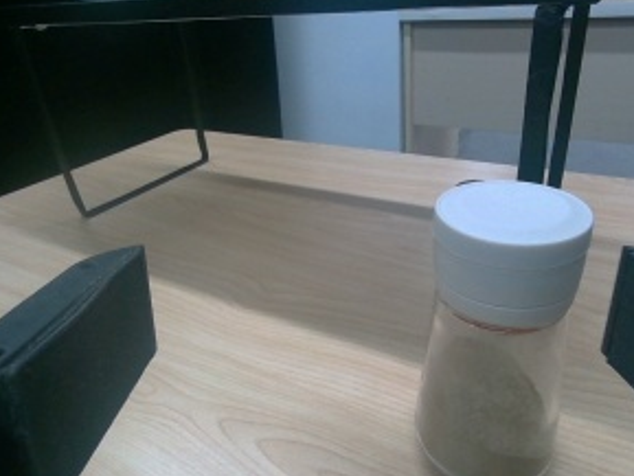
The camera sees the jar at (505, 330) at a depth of 0.201 metres.
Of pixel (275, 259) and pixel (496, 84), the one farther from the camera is pixel (496, 84).
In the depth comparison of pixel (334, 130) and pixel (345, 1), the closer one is pixel (345, 1).
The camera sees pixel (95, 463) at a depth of 0.280 metres.
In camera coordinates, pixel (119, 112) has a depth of 1.257 metres.
